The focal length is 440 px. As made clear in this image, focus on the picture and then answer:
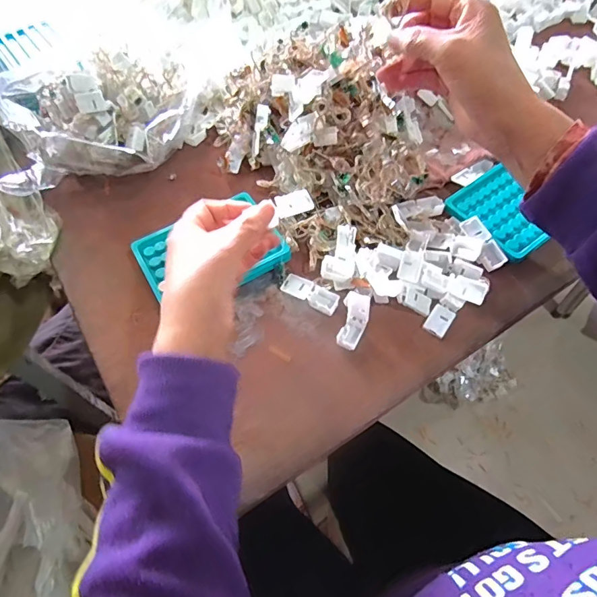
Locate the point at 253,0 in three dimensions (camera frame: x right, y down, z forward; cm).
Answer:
(-6.9, -45.5, 67.1)

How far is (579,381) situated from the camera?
1022mm

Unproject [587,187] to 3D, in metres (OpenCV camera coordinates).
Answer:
(0.194, -0.074, 0.295)

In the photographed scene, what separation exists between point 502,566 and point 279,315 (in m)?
0.251

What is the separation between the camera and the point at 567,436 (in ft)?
3.441

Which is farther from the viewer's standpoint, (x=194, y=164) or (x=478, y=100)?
(x=194, y=164)

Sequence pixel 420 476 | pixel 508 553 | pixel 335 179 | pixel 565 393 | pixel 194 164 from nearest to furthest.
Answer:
1. pixel 508 553
2. pixel 335 179
3. pixel 194 164
4. pixel 420 476
5. pixel 565 393

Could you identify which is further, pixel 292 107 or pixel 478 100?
pixel 292 107

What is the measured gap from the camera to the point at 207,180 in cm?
51.3

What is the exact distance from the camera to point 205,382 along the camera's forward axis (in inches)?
10.98

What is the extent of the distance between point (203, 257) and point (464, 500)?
46.8cm

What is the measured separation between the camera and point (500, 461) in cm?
103.8

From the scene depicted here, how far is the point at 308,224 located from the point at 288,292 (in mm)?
77

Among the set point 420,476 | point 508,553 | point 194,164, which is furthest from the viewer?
point 420,476

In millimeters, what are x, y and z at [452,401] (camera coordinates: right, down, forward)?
(370, 247, 1057)

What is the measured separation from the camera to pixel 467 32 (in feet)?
1.000

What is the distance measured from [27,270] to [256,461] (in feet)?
1.005

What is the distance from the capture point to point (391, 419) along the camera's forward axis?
106.2 centimetres

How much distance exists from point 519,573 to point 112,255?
43.7 cm

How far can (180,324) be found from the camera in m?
0.282

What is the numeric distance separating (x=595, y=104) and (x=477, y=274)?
351 millimetres

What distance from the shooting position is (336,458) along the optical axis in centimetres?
60.0

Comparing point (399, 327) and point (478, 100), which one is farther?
point (399, 327)
